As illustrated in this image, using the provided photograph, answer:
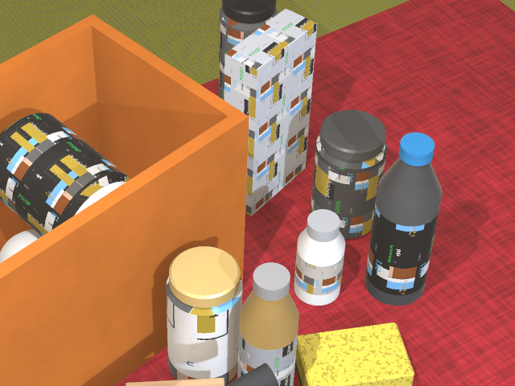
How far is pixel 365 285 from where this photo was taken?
1.212 m

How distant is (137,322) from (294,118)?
0.287 metres

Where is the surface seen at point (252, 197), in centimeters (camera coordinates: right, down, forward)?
(-0.5, 0.4, 125.7)

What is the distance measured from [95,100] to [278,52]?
18.3 centimetres

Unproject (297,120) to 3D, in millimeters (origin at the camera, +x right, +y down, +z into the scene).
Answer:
(40, -74, 1259)

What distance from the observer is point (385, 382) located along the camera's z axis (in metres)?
1.097

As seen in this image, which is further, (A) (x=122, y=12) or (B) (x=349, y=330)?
(A) (x=122, y=12)

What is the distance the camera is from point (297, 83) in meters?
1.221

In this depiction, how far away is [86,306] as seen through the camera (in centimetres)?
101.6

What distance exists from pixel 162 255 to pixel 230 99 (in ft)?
0.654

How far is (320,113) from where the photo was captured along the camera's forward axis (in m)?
1.395

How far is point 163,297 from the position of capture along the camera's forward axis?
43.33 inches

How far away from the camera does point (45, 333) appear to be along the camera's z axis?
0.992 metres

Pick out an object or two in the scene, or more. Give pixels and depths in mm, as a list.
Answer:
- jar (51,172): 1055 mm

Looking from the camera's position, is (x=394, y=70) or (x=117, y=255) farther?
(x=394, y=70)

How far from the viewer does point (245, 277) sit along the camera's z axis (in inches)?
47.88

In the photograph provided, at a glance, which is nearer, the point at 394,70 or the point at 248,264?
the point at 248,264
